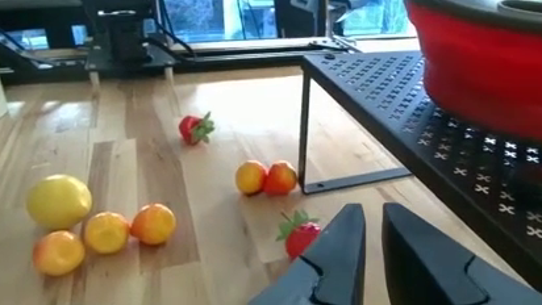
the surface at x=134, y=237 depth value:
0.369 metres
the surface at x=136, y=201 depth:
0.417 metres
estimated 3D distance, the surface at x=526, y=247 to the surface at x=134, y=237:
0.305 metres
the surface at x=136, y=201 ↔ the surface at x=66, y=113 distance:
0.246 metres
